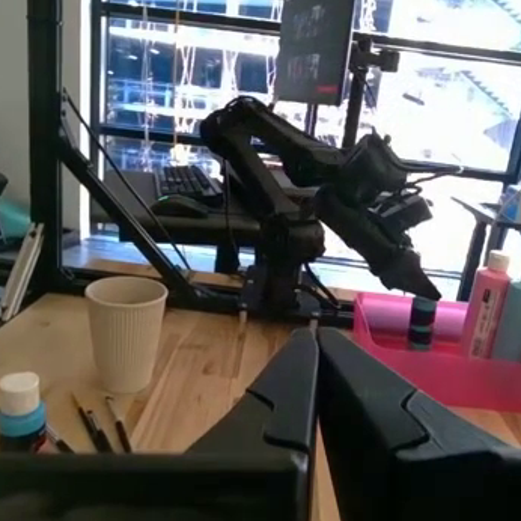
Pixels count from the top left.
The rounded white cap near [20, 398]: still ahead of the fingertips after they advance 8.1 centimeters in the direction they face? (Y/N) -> Y
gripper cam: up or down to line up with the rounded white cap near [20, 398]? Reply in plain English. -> In image space, the end effector points at the rounded white cap near [20, 398] after moving down.
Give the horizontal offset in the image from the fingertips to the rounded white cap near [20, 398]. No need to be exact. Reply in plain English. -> For the fingers to line up with the rounded white cap near [20, 398], the hand should shift 19 centimeters left.
